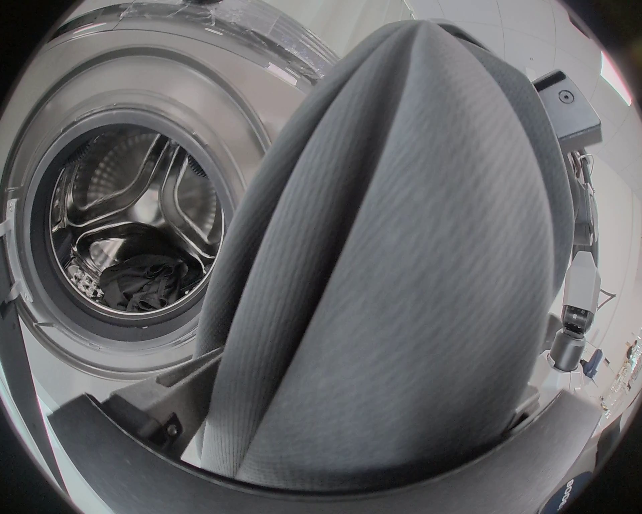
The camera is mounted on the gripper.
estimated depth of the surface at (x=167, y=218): 345 millimeters
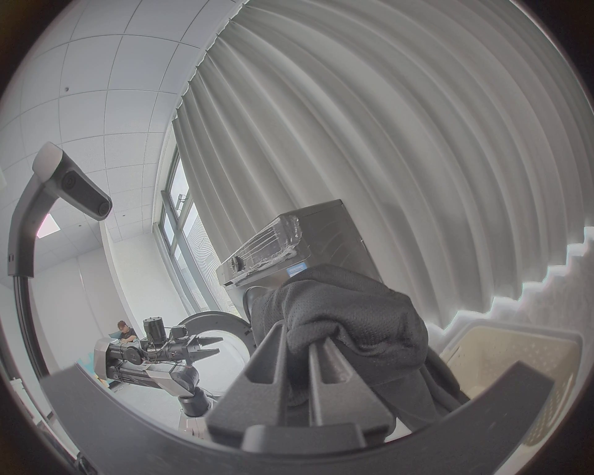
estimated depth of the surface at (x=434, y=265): 562 millimeters
